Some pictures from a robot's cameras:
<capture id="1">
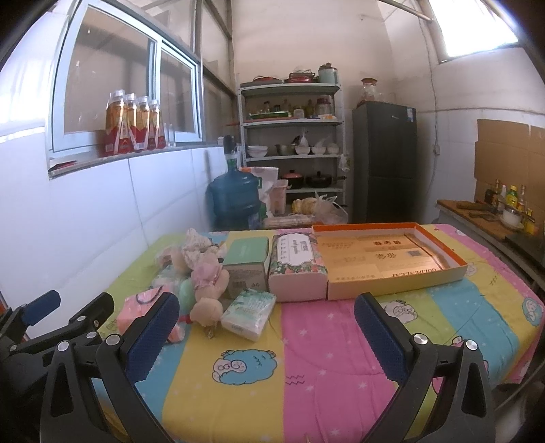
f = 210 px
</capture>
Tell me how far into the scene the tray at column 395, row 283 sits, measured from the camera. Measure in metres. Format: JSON {"answer_m": 0.28}
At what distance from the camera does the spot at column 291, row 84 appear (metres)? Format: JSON {"answer_m": 1.64}
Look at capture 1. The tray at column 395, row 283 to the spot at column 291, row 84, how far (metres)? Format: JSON {"answer_m": 2.02}
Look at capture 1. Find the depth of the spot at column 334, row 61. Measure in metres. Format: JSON {"answer_m": 1.74}
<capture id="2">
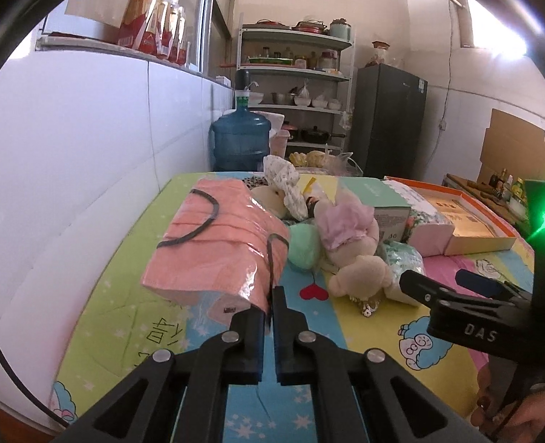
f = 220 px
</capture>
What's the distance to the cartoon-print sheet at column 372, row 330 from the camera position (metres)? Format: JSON {"answer_m": 0.16}
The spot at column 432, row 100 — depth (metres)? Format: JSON {"answer_m": 1.55}
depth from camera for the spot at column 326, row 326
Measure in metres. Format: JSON {"answer_m": 0.17}
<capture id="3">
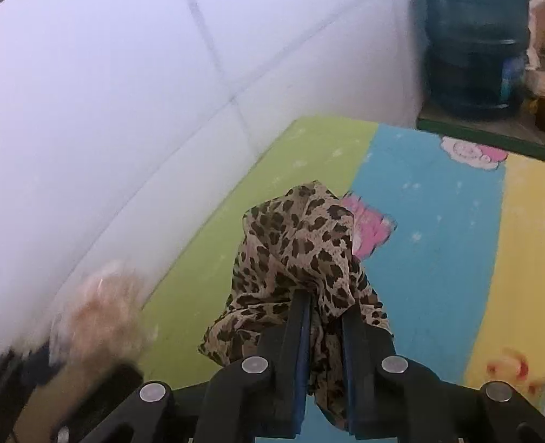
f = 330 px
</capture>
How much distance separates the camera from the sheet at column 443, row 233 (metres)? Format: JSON {"answer_m": 0.22}
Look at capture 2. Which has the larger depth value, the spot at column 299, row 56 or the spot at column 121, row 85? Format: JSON {"answer": "spot at column 299, row 56"}
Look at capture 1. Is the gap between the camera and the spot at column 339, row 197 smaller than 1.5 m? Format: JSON {"answer": false}
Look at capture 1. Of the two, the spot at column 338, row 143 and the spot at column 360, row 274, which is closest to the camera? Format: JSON {"answer": "spot at column 360, row 274"}
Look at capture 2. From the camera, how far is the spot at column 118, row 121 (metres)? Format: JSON {"answer_m": 0.23}
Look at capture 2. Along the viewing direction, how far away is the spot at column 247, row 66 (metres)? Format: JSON {"answer_m": 1.52}
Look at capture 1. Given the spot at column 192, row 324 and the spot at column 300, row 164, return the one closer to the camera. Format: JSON {"answer": "spot at column 192, row 324"}
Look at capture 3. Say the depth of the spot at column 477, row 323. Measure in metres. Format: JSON {"answer_m": 0.17}
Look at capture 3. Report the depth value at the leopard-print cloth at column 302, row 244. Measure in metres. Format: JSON {"answer_m": 0.12}
